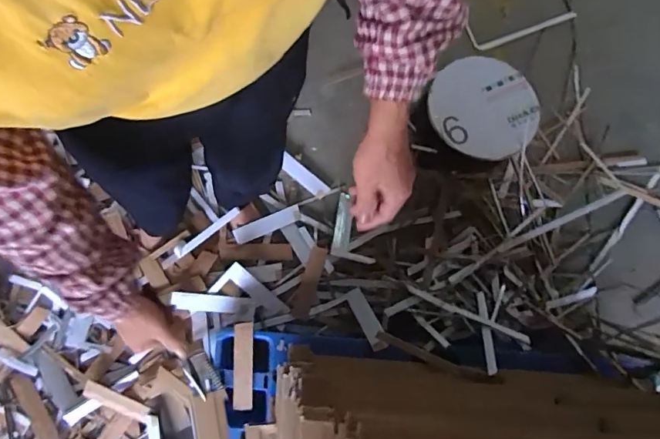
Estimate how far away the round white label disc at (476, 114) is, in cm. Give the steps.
Endpoints: (426, 106), (540, 107)
Physical size: about 26.8 cm
Apparent size = sqrt((540 - 426)^2 + (107 - 106)^2) = 114 px
Focal length: about 440 px
Depth = focal length * physical size / apparent size = 440 * 26.8 / 114 = 103.4 cm
